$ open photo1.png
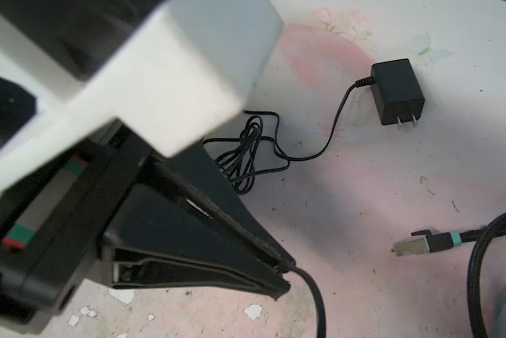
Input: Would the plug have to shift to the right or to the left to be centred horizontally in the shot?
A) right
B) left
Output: B
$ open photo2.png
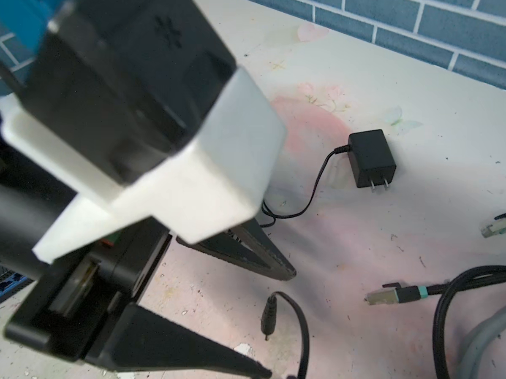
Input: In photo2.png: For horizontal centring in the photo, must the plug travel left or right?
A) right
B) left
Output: B
